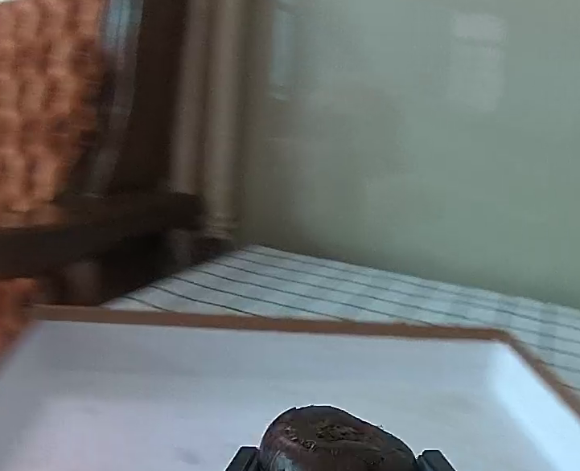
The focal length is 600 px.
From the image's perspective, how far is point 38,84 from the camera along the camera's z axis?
2.329 feet

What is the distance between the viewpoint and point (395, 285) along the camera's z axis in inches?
26.42

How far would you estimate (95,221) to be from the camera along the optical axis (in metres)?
0.588

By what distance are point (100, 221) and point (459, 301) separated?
387 millimetres

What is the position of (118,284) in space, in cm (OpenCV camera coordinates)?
(-19.9, 5.3, 67.9)

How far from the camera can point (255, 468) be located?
0.126 m

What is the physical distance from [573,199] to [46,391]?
59.4 centimetres

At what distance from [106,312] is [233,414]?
0.112 m

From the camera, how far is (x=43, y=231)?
20.58 inches

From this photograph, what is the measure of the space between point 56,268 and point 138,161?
221 mm

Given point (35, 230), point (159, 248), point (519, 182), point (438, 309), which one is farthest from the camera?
point (159, 248)

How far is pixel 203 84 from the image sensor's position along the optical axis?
78.8 centimetres

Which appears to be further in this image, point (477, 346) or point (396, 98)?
point (396, 98)

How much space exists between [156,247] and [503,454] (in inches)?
20.77

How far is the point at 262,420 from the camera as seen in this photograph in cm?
34.8

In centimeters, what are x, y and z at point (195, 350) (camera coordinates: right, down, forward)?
(-6.3, 7.6, 39.2)

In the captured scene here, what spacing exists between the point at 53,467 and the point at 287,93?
1.999 ft

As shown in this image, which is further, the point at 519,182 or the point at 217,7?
the point at 217,7

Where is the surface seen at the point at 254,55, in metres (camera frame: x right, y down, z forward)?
(-0.051, -0.248, 0.804)

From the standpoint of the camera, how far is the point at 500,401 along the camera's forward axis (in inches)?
15.35

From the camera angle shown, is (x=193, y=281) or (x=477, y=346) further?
(x=193, y=281)

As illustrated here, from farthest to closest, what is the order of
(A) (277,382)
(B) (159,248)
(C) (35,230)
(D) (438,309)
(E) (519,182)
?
(B) (159,248)
(E) (519,182)
(D) (438,309)
(C) (35,230)
(A) (277,382)

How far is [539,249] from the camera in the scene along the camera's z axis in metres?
0.680
